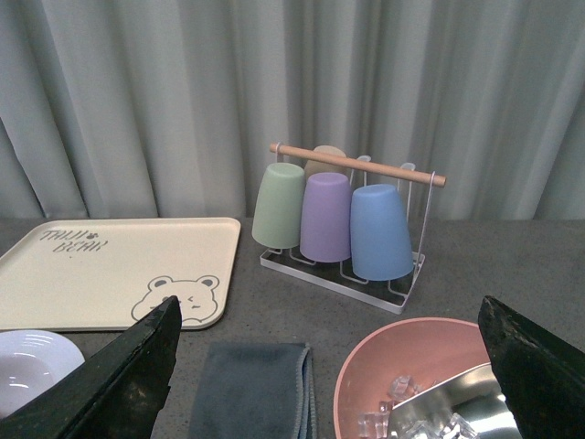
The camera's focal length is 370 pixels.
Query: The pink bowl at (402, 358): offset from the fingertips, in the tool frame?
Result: Measured from the fingertips in the end effector's frame, the pink bowl at (402, 358) lies 0.098 meters to the right, 0.218 meters down and 0.163 meters forward.
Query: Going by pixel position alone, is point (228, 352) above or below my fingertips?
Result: In the photo, point (228, 352) is below the fingertips.
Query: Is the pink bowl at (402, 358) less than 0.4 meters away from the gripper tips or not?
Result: Yes
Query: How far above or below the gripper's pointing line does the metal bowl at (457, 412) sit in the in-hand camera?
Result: Target offset 0.232 meters down.
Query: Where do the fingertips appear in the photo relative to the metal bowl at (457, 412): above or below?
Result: In the photo, the fingertips are above the metal bowl at (457, 412).
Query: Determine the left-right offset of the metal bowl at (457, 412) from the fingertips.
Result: 0.136 meters to the right.
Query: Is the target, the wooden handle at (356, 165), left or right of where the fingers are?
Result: Right, that's it.
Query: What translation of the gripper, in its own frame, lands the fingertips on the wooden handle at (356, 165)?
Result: Go 0.081 meters to the right, 0.116 meters down and 0.412 meters forward.
